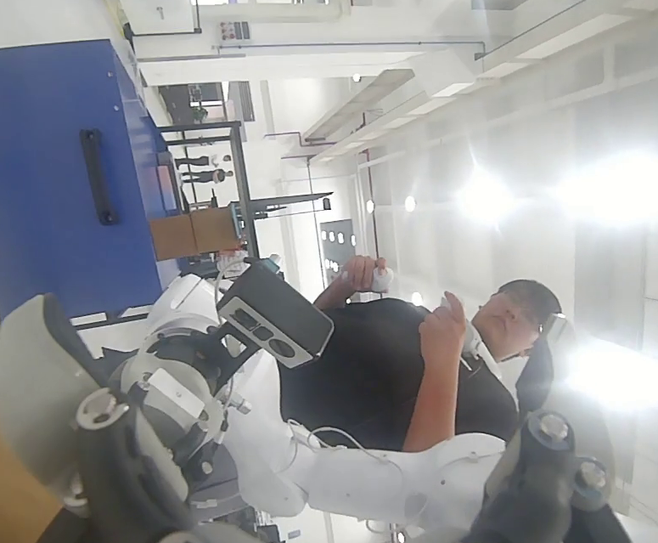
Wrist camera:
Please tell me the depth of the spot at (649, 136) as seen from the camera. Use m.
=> 4.62 meters
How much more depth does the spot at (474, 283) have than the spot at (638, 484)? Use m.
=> 2.51 meters
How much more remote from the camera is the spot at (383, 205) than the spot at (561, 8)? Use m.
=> 3.51 meters
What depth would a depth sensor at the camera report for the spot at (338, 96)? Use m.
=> 7.60 meters
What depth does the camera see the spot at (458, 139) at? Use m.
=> 6.82 meters
